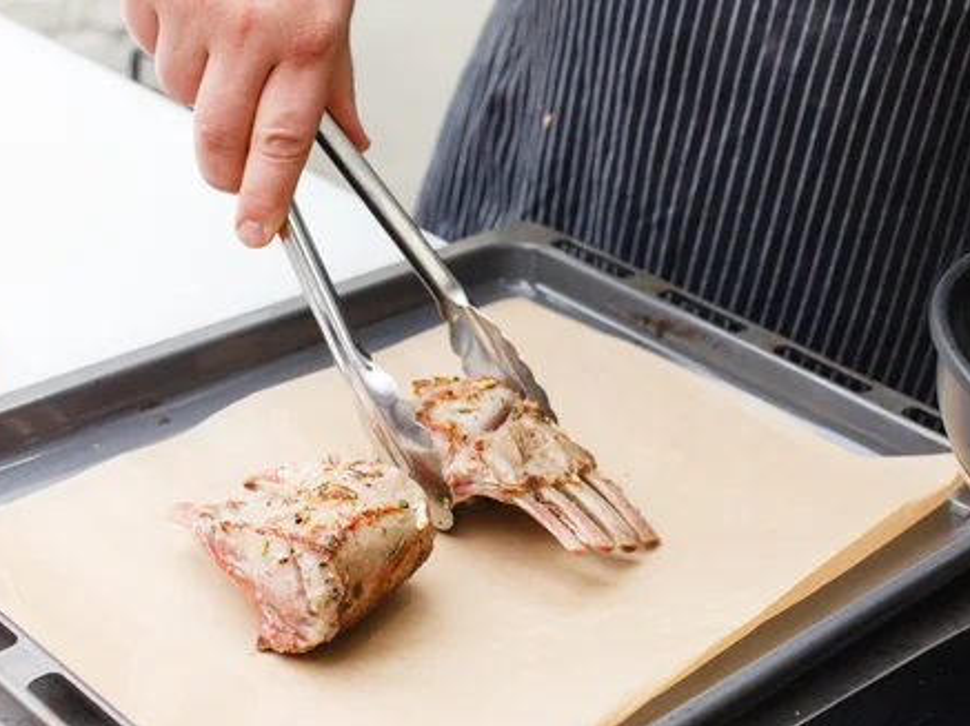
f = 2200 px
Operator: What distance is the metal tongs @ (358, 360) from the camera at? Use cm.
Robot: 98.9 centimetres.
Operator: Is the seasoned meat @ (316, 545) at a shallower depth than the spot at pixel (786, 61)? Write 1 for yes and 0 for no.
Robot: 1
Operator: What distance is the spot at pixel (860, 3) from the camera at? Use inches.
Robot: 45.5 inches.
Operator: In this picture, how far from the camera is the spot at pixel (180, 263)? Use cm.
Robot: 118.7 centimetres.
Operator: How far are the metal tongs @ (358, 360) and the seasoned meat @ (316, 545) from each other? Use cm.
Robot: 10.8 centimetres.
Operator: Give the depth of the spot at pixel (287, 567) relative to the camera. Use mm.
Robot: 914 millimetres.
